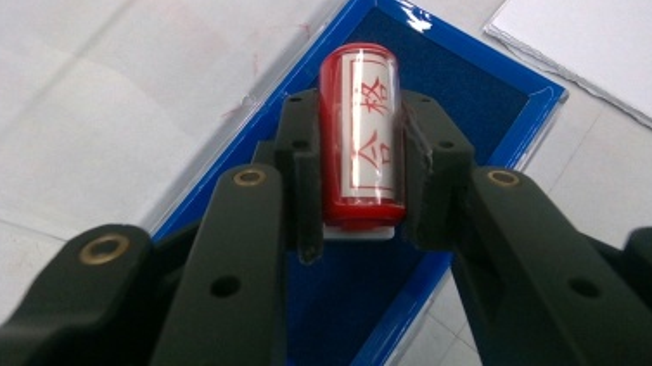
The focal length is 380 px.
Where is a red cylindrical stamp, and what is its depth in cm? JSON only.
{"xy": [362, 137], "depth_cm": 9.7}
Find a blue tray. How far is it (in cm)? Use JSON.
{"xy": [358, 292], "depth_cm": 11.6}
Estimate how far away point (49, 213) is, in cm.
14.6
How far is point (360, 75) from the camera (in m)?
0.10
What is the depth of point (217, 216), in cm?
6.7
